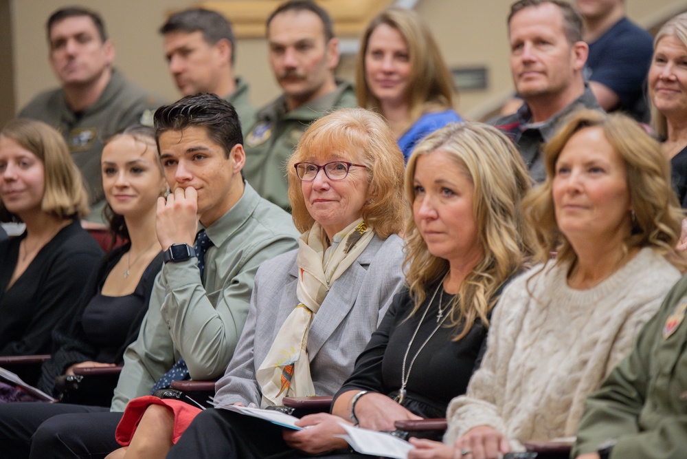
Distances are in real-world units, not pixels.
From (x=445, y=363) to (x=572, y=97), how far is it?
2676 mm

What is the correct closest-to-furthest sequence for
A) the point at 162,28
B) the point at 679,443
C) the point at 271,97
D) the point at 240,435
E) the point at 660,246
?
the point at 679,443 → the point at 660,246 → the point at 240,435 → the point at 162,28 → the point at 271,97

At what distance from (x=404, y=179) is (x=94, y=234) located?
349cm

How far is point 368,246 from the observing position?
5.07m

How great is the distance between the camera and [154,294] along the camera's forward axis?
583 centimetres

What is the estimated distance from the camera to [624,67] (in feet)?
23.8

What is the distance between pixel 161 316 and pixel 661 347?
2698 mm

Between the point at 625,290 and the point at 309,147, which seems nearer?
the point at 625,290

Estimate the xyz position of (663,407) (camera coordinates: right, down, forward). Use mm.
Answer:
(564, 313, 3227)

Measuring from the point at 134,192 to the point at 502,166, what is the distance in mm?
2389

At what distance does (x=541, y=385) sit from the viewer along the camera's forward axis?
3637 millimetres

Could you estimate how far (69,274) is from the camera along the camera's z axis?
7023mm

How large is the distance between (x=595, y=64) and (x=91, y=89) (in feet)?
10.7

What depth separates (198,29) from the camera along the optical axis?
363 inches

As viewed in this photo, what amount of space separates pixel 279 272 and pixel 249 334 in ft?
0.67

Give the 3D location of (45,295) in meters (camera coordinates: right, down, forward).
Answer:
(-1.14, 0.25, 7.00)

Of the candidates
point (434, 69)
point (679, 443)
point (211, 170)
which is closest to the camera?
point (679, 443)

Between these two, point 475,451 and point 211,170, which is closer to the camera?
point 475,451

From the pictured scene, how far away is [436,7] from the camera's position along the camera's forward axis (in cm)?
1120

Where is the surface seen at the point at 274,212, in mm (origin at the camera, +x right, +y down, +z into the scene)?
(-226, -56, 6004)

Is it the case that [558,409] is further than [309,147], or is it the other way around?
[309,147]

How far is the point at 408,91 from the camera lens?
298 inches

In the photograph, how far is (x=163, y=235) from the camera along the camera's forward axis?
18.0ft
